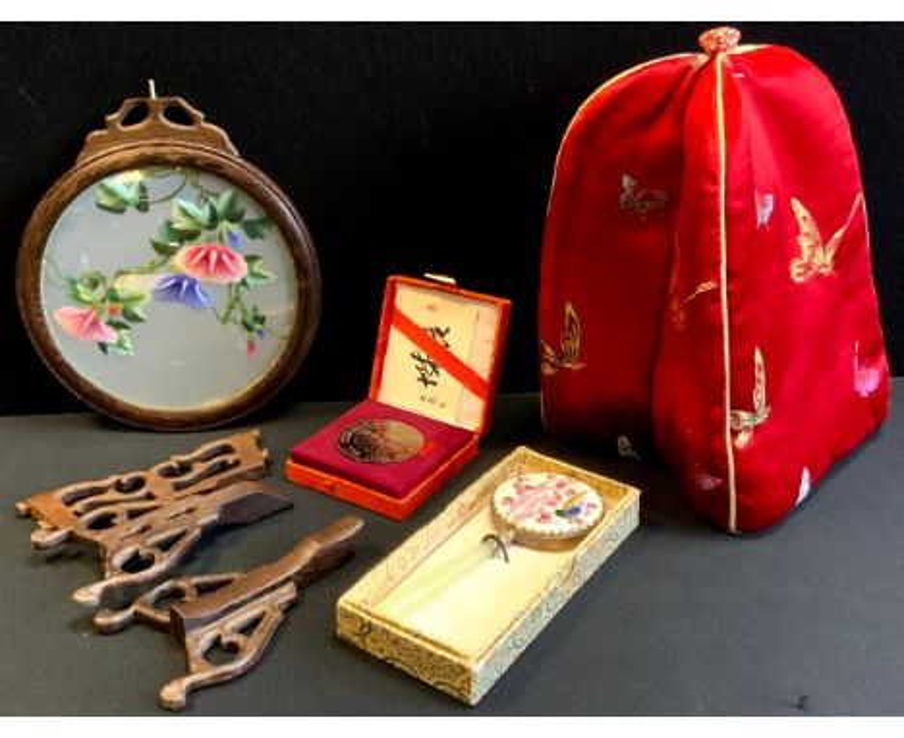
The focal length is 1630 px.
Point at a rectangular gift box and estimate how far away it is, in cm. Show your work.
Location: (476, 594)
Edge pixels: (367, 652), (634, 489)
Span in the image = √((634 - 367)² + (652 - 489)²) = 313 px
Actual span ≈ 18.5 cm
Distance from the camera = focal length · actual span / span in the image = 1630 · 18.5 / 313 = 96.3 cm
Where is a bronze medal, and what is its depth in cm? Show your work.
Location: (379, 441)
Edge pixels: (337, 441), (423, 441)
Span in the image = 423 - 337 = 86 px
Actual span ≈ 5.9 cm
Distance from the camera = focal length · actual span / span in the image = 1630 · 5.9 / 86 = 111.8 cm
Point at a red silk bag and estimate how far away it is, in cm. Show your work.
Location: (713, 277)
Edge pixels: (702, 37), (736, 528)
Span in the image = √((736 - 702)² + (528 - 37)²) = 492 px
Actual span ≈ 30.8 cm
Distance from the camera = focal length · actual span / span in the image = 1630 · 30.8 / 492 = 102.0 cm
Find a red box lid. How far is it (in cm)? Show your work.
Location: (439, 350)
Edge pixels: (422, 281), (460, 425)
Span in the image = √((460 - 422)² + (425 - 281)²) = 149 px
Actual span ≈ 10.4 cm
Distance from the camera = focal length · actual span / span in the image = 1630 · 10.4 / 149 = 113.8 cm
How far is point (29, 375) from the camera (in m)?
1.186
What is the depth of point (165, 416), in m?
1.151
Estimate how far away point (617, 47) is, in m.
1.099
